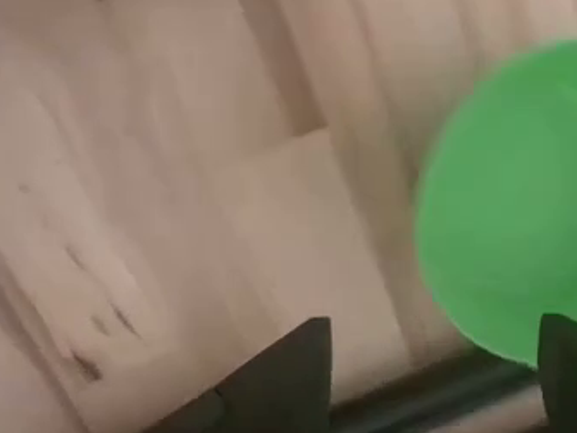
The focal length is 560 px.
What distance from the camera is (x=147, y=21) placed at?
212 mm

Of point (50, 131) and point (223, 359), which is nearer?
point (50, 131)

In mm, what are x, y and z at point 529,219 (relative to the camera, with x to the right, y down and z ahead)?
(106, 1, 231)

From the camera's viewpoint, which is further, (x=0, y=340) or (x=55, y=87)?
(x=0, y=340)

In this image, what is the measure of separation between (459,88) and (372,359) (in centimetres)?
12.3

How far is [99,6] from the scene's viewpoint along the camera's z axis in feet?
0.690

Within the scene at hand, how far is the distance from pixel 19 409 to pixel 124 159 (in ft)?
0.368

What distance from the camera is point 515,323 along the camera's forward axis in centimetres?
22.0

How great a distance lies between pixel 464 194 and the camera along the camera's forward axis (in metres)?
0.228

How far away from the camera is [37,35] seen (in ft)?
0.697

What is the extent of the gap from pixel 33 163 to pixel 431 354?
17.8cm

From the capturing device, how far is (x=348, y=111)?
221 mm

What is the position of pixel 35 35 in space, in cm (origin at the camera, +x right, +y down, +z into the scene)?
(-8.5, -6.2, 21.2)

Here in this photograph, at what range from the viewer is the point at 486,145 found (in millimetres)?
223

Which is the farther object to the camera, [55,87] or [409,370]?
[409,370]

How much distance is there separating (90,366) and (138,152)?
9.0cm

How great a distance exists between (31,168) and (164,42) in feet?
0.219

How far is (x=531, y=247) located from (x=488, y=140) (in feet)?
0.173

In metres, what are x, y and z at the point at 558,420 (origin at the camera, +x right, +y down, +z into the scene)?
(0.046, 0.035, 0.088)

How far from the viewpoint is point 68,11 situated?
0.211m

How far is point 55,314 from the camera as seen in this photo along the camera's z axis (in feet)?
0.770
